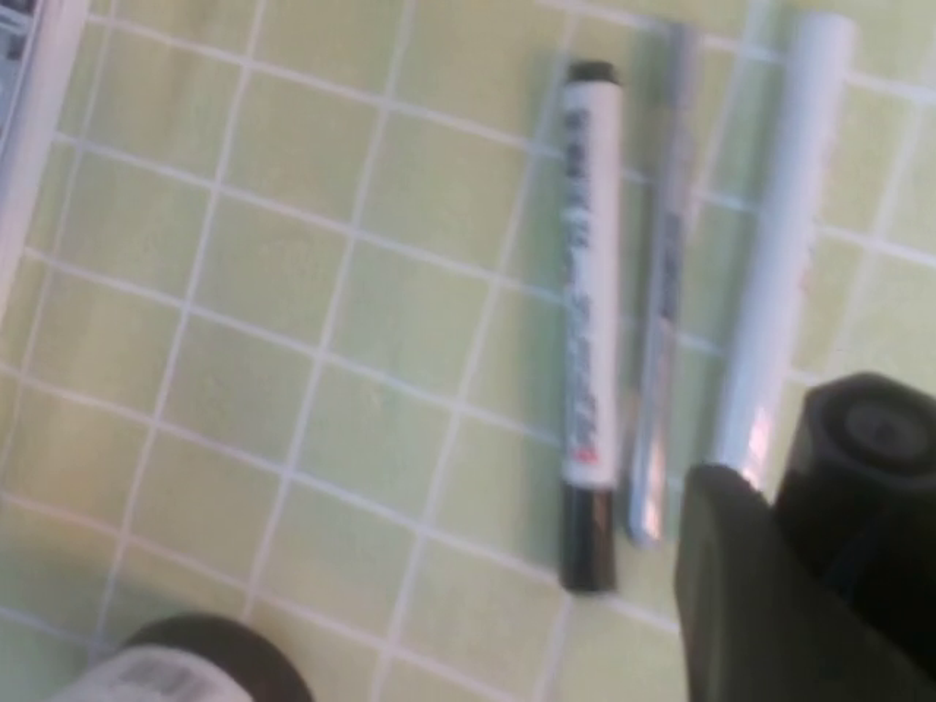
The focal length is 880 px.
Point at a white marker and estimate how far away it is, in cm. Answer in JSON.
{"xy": [593, 101], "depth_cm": 24.1}
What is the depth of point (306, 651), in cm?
28.7
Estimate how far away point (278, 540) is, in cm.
28.6
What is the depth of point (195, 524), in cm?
29.3
